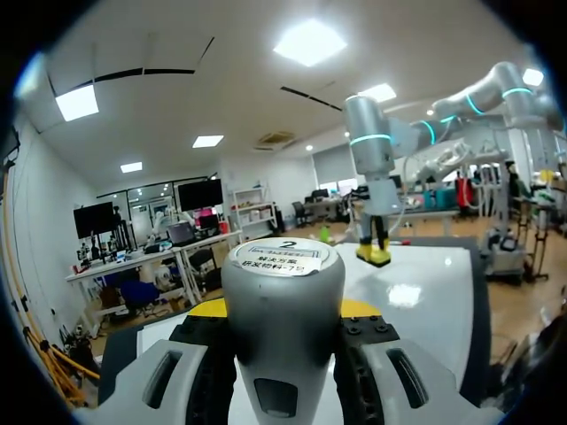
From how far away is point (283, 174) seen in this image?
5.847 meters

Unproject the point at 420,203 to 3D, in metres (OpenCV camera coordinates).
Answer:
(1.257, -0.153, 1.465)

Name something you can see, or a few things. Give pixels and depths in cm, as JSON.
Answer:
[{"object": "probe", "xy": [283, 292], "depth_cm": 6.1}]

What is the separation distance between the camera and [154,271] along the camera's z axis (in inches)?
107.87

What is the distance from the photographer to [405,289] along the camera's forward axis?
1.206ft

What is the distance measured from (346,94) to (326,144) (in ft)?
9.390

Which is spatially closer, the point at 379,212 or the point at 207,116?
the point at 379,212

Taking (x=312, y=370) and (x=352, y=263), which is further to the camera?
(x=352, y=263)

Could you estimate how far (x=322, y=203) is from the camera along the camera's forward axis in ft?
18.550

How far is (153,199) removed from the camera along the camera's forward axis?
4.632 metres

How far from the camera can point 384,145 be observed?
1.126 feet

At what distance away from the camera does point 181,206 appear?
85.61 inches

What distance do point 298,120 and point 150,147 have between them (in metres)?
3.192

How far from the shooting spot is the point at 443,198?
1.158m

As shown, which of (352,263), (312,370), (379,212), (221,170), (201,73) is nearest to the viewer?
(312,370)

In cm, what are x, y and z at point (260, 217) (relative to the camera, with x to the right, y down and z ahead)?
(-77.8, -5.3, 530.7)

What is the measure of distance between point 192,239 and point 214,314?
2318mm
